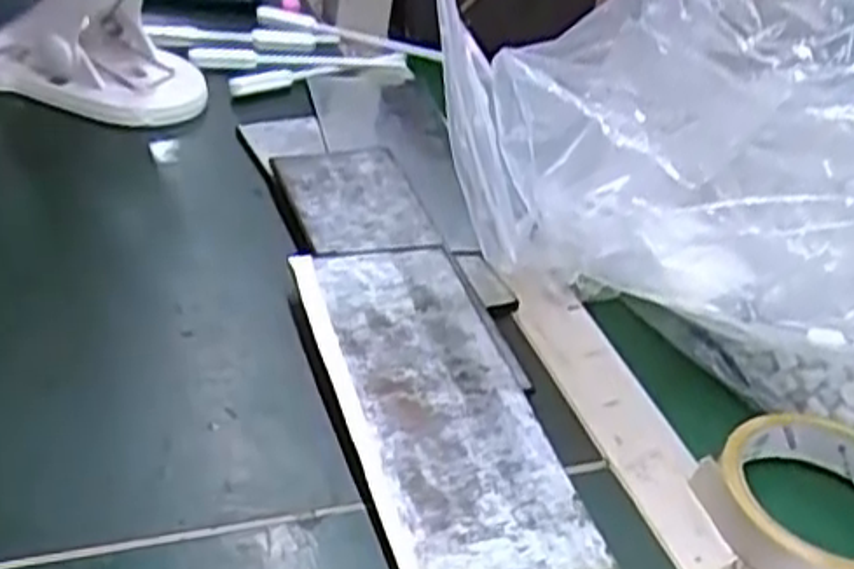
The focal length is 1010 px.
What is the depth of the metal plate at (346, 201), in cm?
56.8
